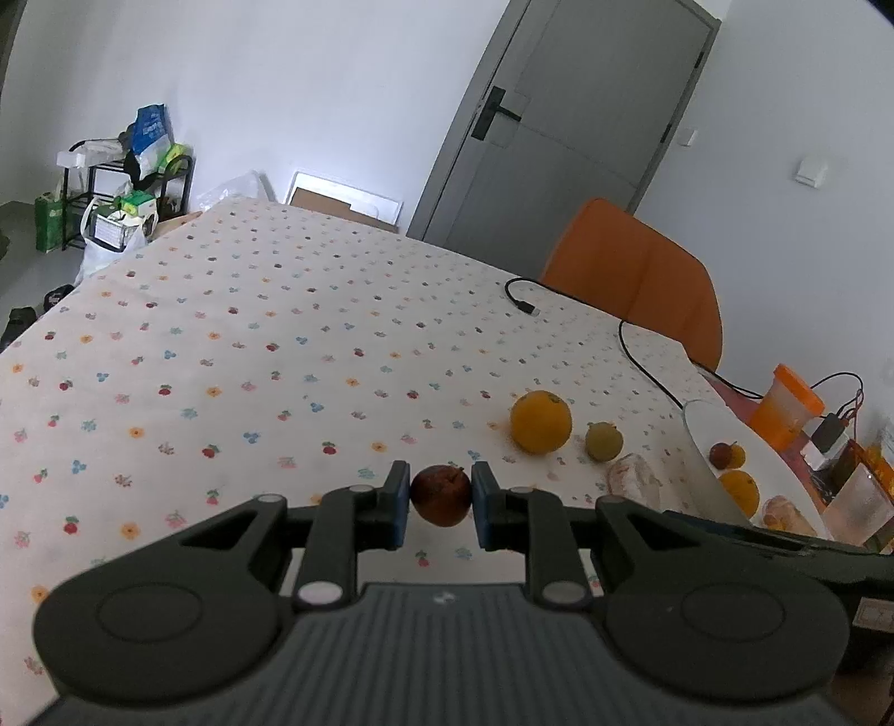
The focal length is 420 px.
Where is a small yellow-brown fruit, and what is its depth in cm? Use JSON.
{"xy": [603, 439], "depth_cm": 26.4}
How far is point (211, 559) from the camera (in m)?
0.06
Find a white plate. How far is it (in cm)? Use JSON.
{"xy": [709, 422], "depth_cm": 34.7}
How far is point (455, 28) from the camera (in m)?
1.19
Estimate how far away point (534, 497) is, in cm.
10.2
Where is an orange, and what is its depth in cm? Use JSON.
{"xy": [541, 417], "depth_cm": 24.0}
